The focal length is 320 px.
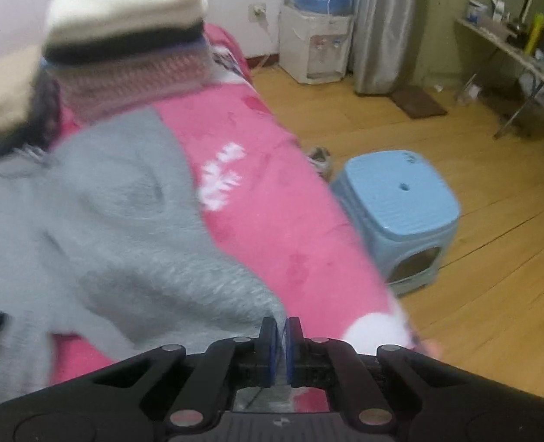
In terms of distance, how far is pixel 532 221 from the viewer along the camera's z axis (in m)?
0.952

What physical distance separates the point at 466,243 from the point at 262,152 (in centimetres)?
81.1

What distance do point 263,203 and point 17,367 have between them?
0.291 m

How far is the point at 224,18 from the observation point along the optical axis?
127.1 cm

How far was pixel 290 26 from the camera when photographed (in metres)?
1.298

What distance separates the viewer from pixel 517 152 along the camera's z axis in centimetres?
120.5

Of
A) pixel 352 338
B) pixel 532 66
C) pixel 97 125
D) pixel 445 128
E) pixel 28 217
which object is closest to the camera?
pixel 352 338

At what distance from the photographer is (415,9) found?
1070 mm

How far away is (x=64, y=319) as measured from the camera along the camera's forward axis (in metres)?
0.239

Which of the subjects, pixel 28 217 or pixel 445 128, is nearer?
pixel 28 217

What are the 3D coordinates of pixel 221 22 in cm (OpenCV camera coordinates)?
(-23.2, -91.3, 128.3)

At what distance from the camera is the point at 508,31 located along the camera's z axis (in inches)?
37.50

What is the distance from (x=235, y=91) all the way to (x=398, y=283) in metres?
0.564

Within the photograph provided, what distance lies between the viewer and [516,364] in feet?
2.103

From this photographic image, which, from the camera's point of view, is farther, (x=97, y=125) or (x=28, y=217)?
(x=97, y=125)

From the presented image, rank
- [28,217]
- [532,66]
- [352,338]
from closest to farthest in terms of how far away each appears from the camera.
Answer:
[352,338] < [28,217] < [532,66]

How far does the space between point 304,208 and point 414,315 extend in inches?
23.11

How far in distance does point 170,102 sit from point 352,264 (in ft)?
1.148

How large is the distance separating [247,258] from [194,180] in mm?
114

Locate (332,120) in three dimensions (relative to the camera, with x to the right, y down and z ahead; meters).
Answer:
(0.236, -0.404, 1.247)

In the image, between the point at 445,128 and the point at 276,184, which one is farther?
the point at 445,128

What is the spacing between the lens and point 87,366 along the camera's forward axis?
221 mm

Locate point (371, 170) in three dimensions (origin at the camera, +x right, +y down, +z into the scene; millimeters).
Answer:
(215, -112, 685)
